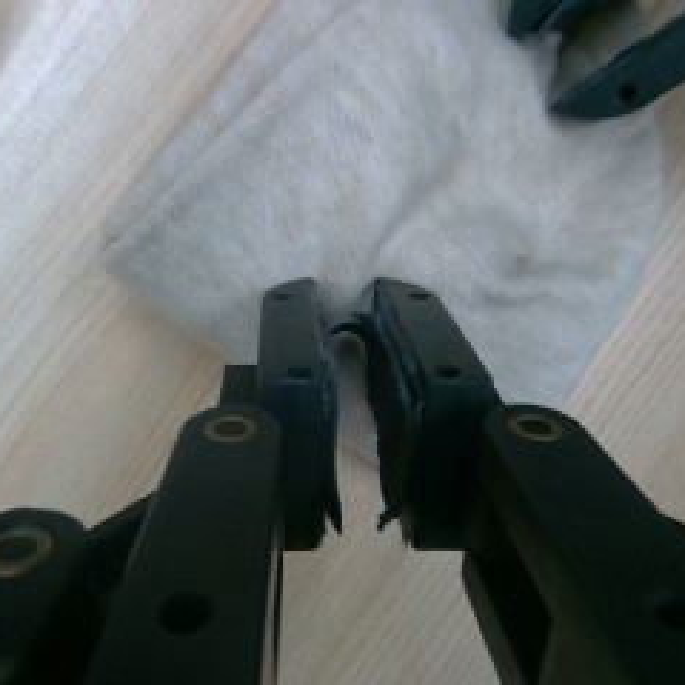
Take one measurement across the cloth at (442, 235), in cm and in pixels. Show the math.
Real size: about 8.1 cm
Opposite edges: (223, 80), (598, 345)
Size in pixels = sqrt((598 - 223)^2 + (345 - 80)^2) = 459 px
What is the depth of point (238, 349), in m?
0.103
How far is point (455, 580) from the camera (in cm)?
13.2
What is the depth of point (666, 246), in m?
0.131
